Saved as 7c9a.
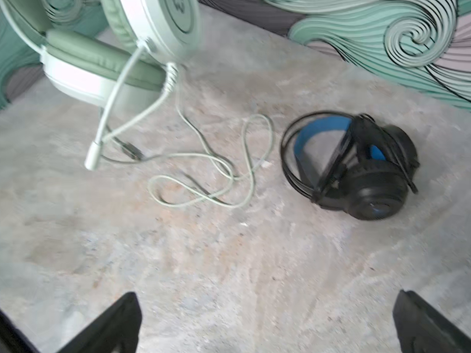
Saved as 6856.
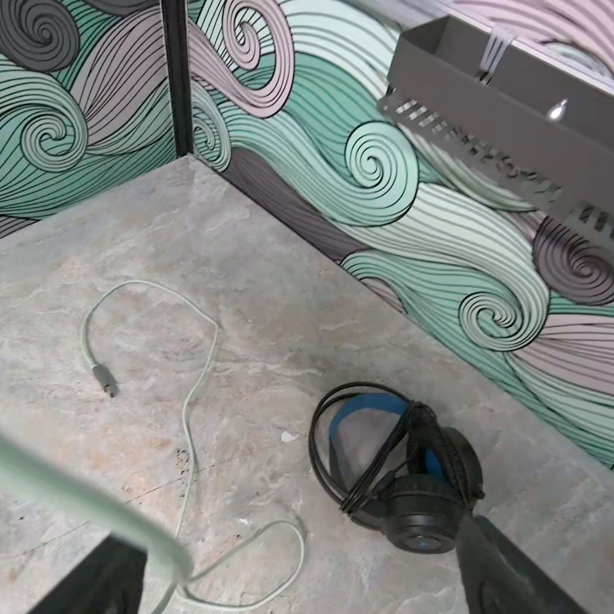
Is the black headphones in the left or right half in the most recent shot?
right
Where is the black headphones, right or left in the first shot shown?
right
